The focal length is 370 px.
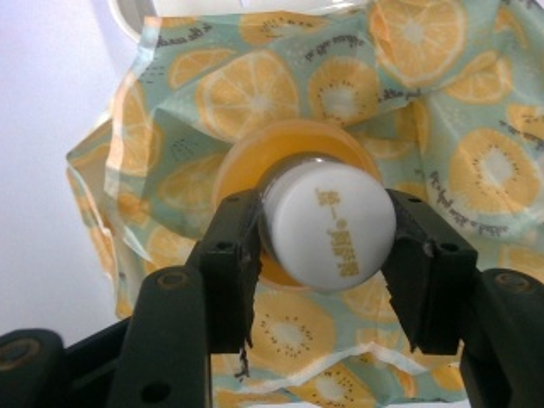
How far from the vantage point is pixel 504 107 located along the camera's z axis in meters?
0.20

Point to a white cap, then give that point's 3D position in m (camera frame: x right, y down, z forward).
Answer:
(330, 225), at (0.013, 0.005, 0.084)

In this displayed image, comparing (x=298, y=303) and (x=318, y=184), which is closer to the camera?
(x=318, y=184)

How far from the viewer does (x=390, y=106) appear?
0.19 meters

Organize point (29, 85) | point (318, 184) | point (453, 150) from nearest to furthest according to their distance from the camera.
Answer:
point (318, 184), point (453, 150), point (29, 85)

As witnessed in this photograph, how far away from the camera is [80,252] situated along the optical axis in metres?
0.24

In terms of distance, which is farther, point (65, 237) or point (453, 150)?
point (65, 237)

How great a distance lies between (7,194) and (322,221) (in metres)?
0.23

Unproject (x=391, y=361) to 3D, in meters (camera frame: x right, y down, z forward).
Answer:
(0.061, 0.079, 0.184)

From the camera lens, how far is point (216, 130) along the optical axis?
156 mm

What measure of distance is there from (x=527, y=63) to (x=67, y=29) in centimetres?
26.5

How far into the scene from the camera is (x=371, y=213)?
0.278 ft

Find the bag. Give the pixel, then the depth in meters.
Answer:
[468, 128], 0.197 meters

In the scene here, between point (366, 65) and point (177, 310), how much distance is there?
6.44 inches

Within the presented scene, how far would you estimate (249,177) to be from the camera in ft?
0.41

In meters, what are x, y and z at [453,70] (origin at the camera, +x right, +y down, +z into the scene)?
(0.095, -0.070, 0.189)

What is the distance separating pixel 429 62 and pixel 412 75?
0.01 meters

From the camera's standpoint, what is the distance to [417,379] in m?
0.20

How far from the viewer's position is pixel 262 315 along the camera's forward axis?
18.8 cm
